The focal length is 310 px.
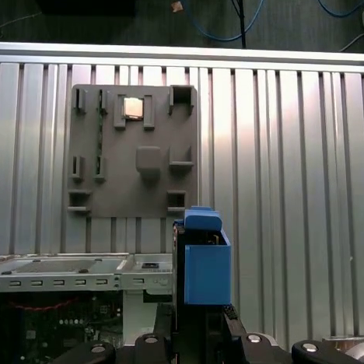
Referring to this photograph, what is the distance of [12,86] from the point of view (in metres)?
0.502

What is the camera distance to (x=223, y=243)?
5.62 inches

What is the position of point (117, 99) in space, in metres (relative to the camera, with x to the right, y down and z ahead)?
(-0.103, -0.133, 0.495)

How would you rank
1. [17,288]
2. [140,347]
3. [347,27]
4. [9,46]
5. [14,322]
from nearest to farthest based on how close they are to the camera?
[140,347]
[17,288]
[14,322]
[9,46]
[347,27]

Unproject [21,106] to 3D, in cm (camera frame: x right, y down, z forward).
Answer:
(-26.4, -12.4, 50.1)

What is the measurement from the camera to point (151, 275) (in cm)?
32.1

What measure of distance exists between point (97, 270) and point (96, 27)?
1335 millimetres

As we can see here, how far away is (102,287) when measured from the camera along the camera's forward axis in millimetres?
316

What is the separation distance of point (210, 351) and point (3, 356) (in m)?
0.405

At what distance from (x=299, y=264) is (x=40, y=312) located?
412 millimetres

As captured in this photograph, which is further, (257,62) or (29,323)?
(257,62)

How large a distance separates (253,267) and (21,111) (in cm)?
45.7

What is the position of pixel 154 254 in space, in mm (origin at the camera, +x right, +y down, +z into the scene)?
(-44, 114, 487)

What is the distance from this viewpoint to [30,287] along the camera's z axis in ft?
1.019

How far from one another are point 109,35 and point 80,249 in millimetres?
1184

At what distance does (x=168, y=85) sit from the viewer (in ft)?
1.715

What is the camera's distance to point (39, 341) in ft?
1.471

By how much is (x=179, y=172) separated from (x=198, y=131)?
7.9 cm

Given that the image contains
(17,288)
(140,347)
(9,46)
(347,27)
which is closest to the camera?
(140,347)

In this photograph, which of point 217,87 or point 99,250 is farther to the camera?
point 217,87

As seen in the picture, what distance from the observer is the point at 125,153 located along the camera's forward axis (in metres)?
0.495

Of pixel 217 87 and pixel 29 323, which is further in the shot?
pixel 217 87

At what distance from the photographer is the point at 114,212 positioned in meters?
0.484
